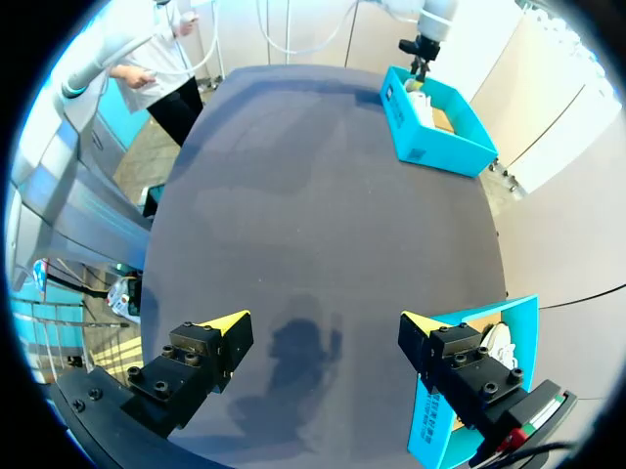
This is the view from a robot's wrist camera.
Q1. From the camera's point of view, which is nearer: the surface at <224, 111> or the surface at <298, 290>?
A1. the surface at <298, 290>

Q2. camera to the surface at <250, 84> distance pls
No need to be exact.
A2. ~59 centimeters

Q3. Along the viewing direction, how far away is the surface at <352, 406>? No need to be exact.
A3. ~32 centimeters

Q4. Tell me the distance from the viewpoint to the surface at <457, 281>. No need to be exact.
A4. ~42 centimeters

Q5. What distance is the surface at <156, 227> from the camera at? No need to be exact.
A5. ~39 centimeters

